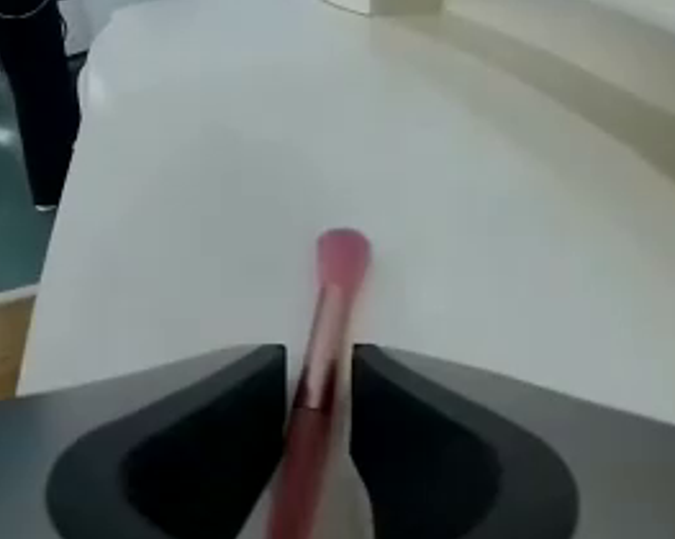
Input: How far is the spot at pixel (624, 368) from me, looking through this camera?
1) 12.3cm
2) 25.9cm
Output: 1
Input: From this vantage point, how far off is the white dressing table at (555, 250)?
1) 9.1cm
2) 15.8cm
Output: 2
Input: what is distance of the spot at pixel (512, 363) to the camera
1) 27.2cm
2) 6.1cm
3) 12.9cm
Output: 3
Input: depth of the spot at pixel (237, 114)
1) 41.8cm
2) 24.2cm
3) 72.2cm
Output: 2
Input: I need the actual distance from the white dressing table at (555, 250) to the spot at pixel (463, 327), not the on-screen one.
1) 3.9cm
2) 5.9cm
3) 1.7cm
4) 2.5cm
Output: 2
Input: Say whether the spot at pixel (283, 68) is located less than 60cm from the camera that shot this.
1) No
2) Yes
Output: 2
